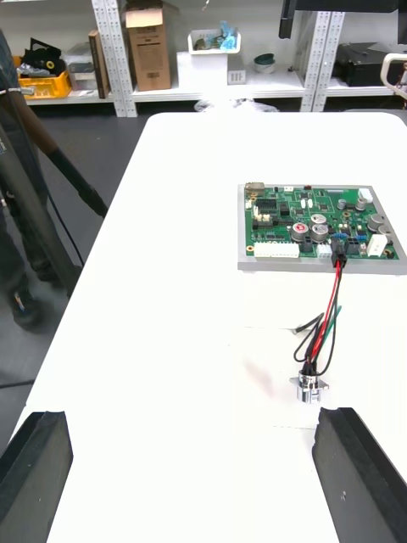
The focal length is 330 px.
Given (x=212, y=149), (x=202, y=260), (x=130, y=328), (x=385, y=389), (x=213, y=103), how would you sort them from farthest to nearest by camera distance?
(x=213, y=103), (x=212, y=149), (x=202, y=260), (x=130, y=328), (x=385, y=389)

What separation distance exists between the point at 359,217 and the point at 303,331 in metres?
0.178

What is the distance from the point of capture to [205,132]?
93.7 cm

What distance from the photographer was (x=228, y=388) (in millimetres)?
441

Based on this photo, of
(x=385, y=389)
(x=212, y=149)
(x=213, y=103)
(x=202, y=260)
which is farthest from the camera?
(x=213, y=103)

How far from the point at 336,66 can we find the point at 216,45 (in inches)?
35.75

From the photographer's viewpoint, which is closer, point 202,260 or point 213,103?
point 202,260

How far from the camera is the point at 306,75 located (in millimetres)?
2388

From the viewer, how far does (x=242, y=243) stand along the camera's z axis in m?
0.415

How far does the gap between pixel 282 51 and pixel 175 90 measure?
2.854 ft

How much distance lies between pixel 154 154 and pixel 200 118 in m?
0.246

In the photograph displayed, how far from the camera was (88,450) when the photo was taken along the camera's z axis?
15.57 inches

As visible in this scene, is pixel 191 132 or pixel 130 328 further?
pixel 191 132

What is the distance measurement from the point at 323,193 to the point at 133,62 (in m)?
2.518

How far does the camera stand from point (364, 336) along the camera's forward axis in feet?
1.592

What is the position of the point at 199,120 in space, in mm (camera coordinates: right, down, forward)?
(-3, -447, 992)

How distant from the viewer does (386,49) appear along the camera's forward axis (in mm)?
2344

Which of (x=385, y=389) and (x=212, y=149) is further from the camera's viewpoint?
(x=212, y=149)

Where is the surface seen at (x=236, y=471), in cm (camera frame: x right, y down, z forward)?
(4.1, 22.9, 37.5)

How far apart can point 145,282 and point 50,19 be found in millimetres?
2752

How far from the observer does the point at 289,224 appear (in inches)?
17.11

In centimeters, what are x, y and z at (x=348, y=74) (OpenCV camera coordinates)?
(104.3, -138.9, 233.0)

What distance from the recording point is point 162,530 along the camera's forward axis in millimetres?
341
